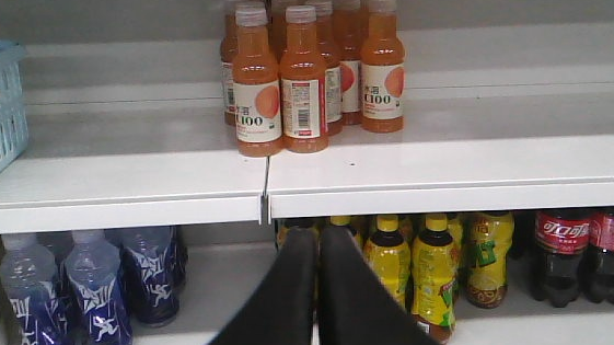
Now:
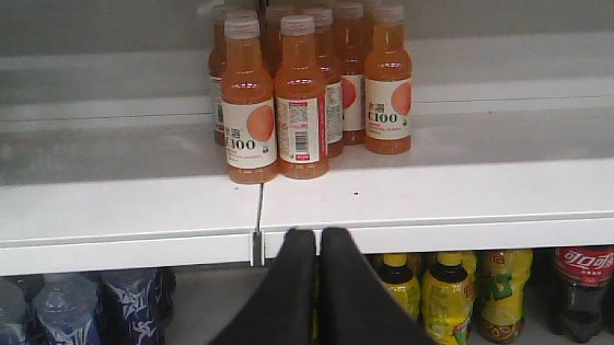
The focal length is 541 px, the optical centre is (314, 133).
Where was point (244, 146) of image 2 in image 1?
[253, 122]
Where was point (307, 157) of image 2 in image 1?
[308, 132]
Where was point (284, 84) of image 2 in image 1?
[288, 67]
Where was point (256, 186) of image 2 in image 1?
[263, 159]
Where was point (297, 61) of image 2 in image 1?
[300, 46]
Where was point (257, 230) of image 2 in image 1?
[264, 194]
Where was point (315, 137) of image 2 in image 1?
[316, 115]
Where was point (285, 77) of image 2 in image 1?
[289, 60]
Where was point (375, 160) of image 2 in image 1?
[371, 138]
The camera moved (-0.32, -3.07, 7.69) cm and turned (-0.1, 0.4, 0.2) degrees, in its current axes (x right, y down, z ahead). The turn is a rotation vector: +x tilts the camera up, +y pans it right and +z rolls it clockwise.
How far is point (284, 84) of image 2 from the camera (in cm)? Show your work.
Same point in image 1: (288, 67)
Lens distortion: small
With the camera's turn undone = (288, 67) rotated by (0.1, -0.4, -0.2) degrees = (284, 66)
Disparity in y = 66 - 84 = -18 px
Pixels from centre = 66 - 133 = -67 px
Depth = (focal length × move down - pixels from centre × move ahead) / disparity = (541 × (-3.07) - (-67) × 7.69) / (-18) = (-1660.87 - (-515.23)) / (-18) = -1145.64 / (-18) = 63.6 cm
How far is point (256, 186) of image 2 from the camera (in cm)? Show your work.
Same point in image 1: (263, 159)
Lens distortion: small
With the camera's turn undone = (263, 159) rotated by (0.1, -0.4, -0.2) degrees = (259, 158)
Disparity in y = 158 - 186 = -28 px
Pixels from centre = 158 - 133 = 25 px
Depth = (focal length × move down - pixels from centre × move ahead) / disparity = (541 × (-3.07) - 25 × 7.69) / (-28) = (-1660.87 - 192.25) / (-28) = -1853.12 / (-28) = 66.2 cm
